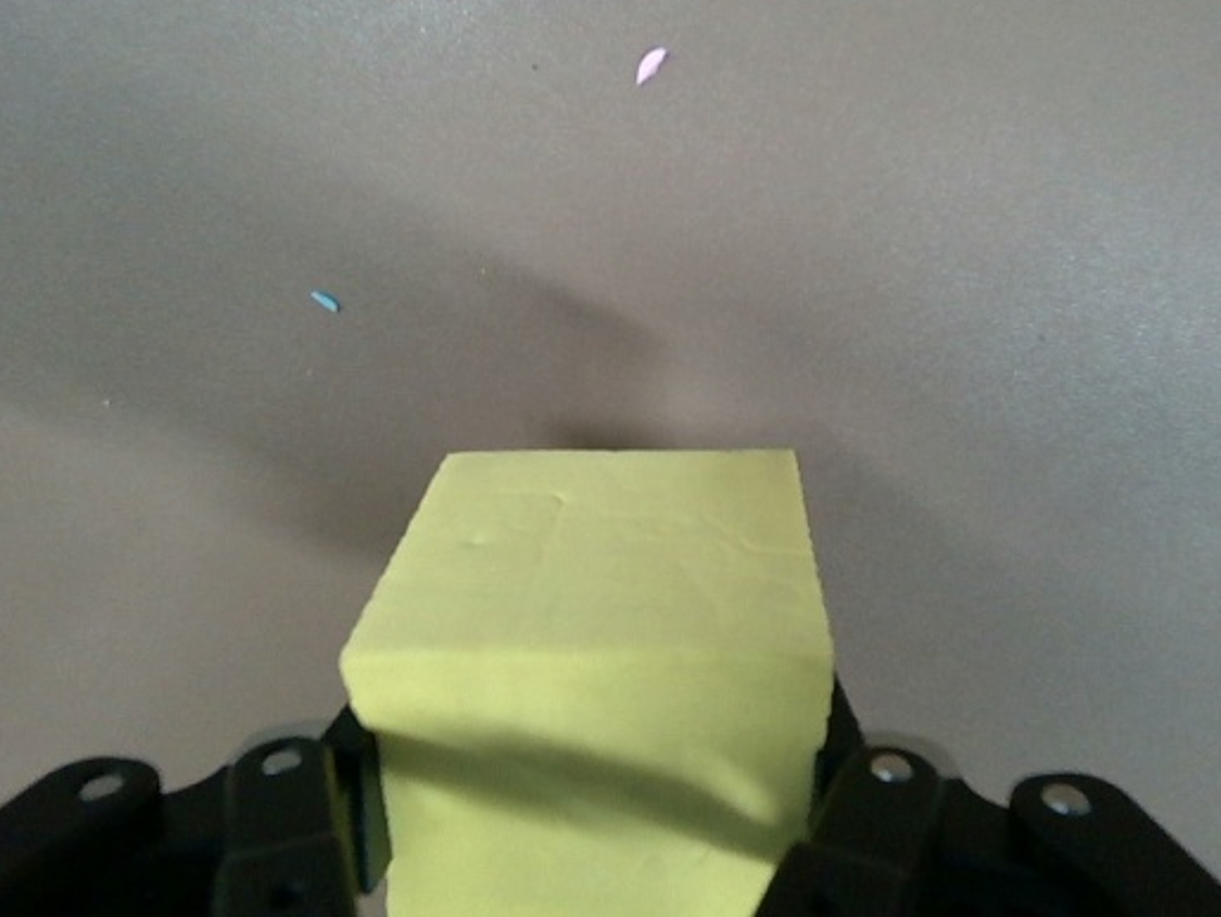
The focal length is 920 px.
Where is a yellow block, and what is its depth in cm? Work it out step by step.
Location: (585, 661)
Edge pixels: (348, 684), (830, 684)
Size in pixels = 830 - 348 = 482 px
Real size ~ 6.1 cm
Distance from the camera = focal length * real size / size in pixels = 920 * 6.1 / 482 = 11.6 cm
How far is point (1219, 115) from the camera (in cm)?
20.4
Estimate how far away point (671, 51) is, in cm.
20.0
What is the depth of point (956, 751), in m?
0.246
